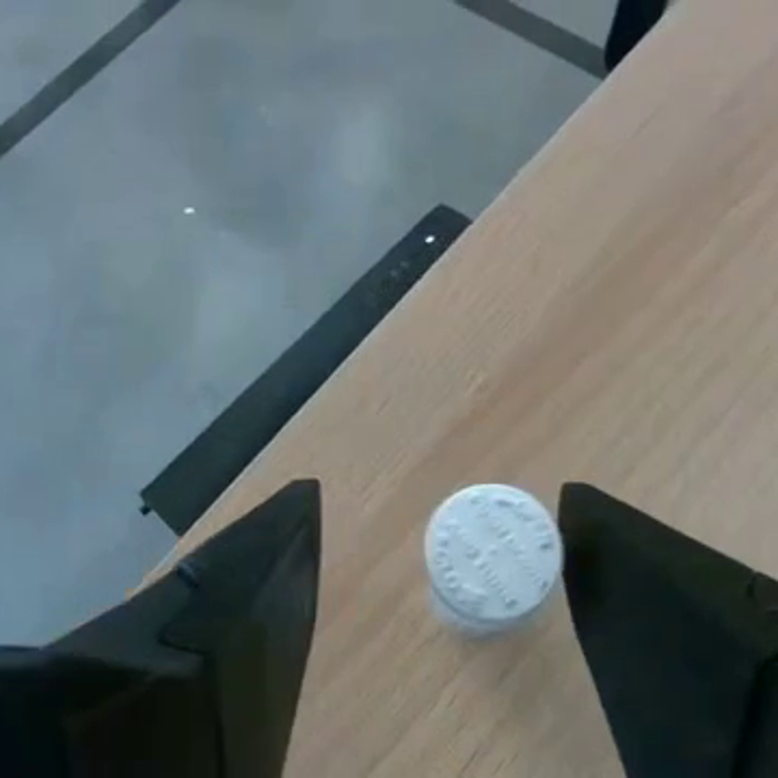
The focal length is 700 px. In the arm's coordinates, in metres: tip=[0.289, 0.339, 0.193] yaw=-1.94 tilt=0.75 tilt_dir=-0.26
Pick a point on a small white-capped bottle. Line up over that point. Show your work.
Small white-capped bottle: pixel (491, 554)
Where the gripper would land: (453, 516)
Error right in the picture ≈ 0.005 m
Error up in the picture ≈ -0.009 m
Picture right, in the arm's axes = (cos(yaw), sin(yaw)) = (cos(-1.94), sin(-1.94)) = (-0.361, -0.933)
Picture up, in the arm's axes = (-sin(yaw), cos(yaw)) = (0.933, -0.361)
Move = error right × picture right + error up × picture up = 0.005 × (-0.361, -0.933) + (-0.009) × (0.933, -0.361) = (-0.010, -0.001) m
Target = tip + move = (0.289, 0.339) + (-0.010, -0.001) = (0.279, 0.338) m
Length of the move = √((-0.010)² + (-0.001)²) = 0.010 m
Lined up before moving (within 0.02 m)? 0.010 < 0.02, so yes
